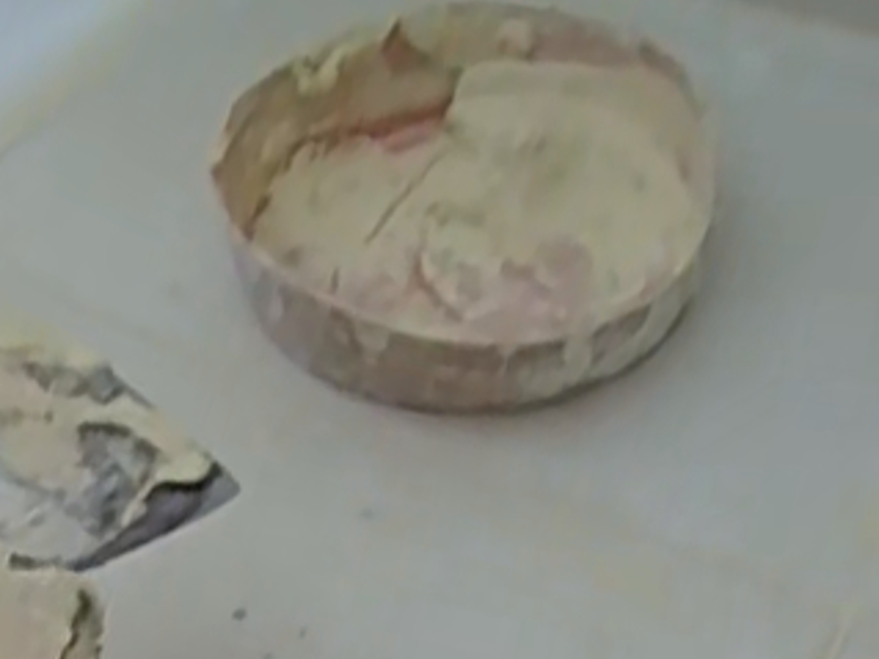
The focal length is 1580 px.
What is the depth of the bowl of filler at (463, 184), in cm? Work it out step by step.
Edges: (213, 181), (715, 181)
Real size ≈ 17.9 cm
Apparent size = 715 - 213 = 502 px
Depth = focal length × real size / apparent size = 1580 × 17.9 / 502 = 56.3 cm
